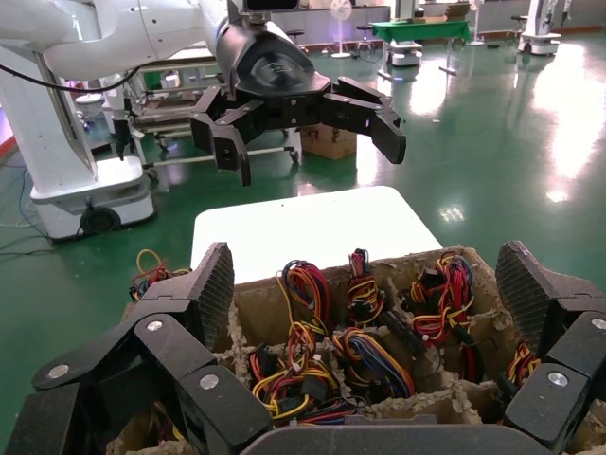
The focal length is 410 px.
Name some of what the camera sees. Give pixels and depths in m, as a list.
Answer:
- white table (311,233): 1.007 m
- carton (423,403): 0.336 m

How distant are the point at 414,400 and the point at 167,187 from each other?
266.1cm

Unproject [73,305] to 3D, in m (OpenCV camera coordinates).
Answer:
(-0.979, 0.336, 1.841)

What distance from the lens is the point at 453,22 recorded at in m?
4.036

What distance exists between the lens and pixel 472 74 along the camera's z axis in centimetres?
449.3

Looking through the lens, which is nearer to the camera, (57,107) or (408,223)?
(408,223)

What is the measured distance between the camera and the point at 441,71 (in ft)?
15.398

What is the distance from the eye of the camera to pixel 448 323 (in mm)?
382

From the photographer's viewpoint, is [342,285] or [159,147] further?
[159,147]

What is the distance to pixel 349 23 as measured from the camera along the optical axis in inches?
205.65

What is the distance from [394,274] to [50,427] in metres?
0.421

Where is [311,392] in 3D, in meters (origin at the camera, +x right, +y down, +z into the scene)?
(0.007, 0.127, 0.316)

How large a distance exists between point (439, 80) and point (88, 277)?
3901 mm

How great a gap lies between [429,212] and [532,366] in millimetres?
1955

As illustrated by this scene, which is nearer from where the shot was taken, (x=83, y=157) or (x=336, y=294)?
(x=336, y=294)

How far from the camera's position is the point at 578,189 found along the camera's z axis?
2285mm

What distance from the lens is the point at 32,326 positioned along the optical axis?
5.751 feet

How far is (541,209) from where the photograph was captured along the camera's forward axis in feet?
7.044
